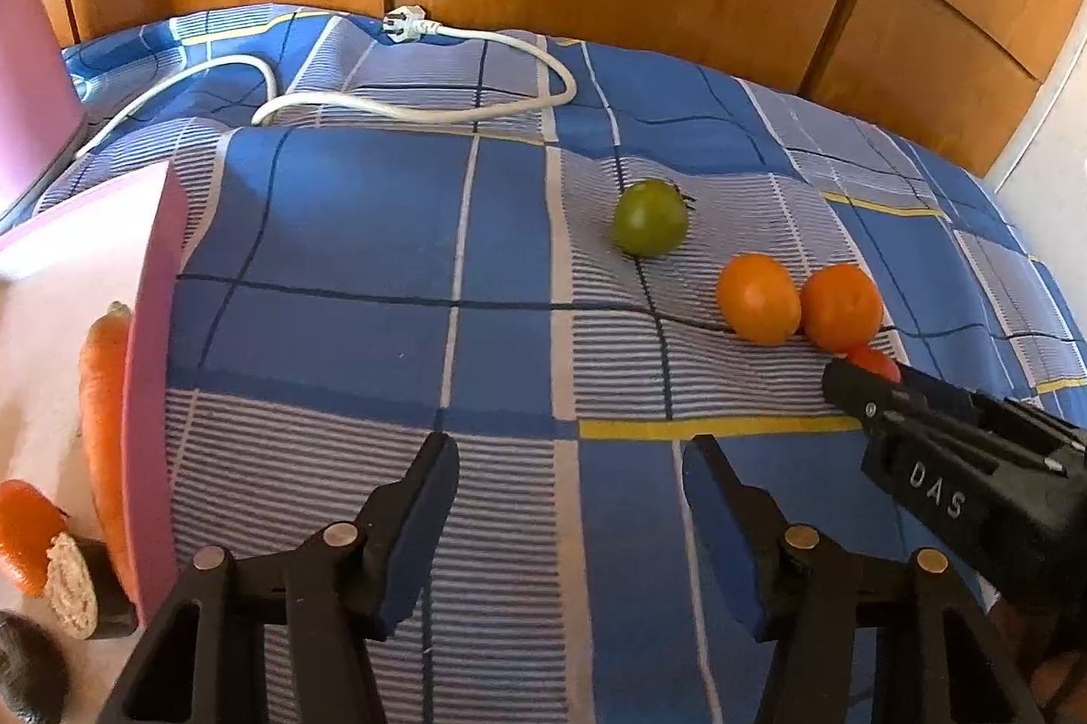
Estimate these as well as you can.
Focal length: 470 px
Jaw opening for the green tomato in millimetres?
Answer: Around 31 millimetres, I'd say.
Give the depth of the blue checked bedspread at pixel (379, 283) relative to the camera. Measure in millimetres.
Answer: 172 millimetres from the camera.
